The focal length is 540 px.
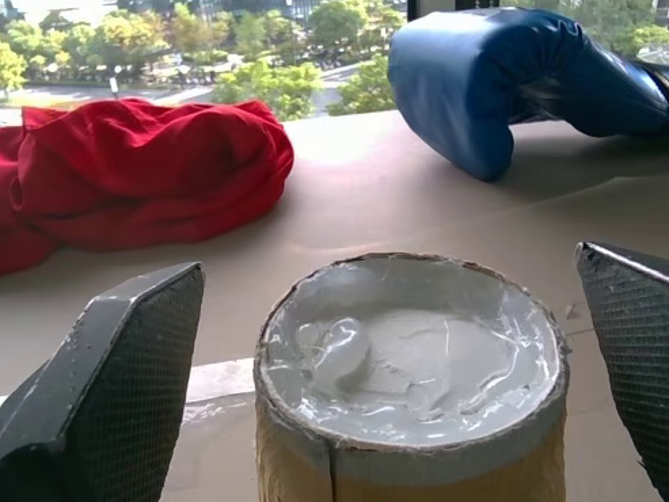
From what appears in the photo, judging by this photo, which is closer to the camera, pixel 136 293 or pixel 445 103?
pixel 136 293

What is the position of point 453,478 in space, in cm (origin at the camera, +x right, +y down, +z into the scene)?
(1.6, 3.1, 7.1)

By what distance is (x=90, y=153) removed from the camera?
30.9cm

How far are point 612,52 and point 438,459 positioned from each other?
1.175 ft

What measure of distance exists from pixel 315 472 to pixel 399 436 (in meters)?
0.013

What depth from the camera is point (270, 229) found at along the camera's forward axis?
337mm

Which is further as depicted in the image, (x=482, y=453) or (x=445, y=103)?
(x=445, y=103)

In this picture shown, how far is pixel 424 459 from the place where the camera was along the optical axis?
0.230ft

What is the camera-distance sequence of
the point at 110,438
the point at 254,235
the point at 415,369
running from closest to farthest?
1. the point at 110,438
2. the point at 415,369
3. the point at 254,235

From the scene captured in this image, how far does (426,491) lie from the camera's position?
0.236 feet

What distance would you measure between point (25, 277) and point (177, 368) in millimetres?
260

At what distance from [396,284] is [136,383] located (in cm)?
4.8

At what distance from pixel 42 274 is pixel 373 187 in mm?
221

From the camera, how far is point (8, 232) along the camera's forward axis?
0.982 ft

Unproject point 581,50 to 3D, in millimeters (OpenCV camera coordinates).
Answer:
(148, -120, 313)

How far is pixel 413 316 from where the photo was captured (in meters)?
0.093

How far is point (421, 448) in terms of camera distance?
70 millimetres

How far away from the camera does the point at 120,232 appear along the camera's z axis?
0.316 meters

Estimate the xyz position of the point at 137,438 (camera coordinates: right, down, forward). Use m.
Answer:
(-0.026, 0.025, 0.070)

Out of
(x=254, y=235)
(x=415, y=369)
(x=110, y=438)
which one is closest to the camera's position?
(x=110, y=438)

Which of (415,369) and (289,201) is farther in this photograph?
(289,201)

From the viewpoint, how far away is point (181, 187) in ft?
1.056

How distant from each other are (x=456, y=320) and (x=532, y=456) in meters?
0.025
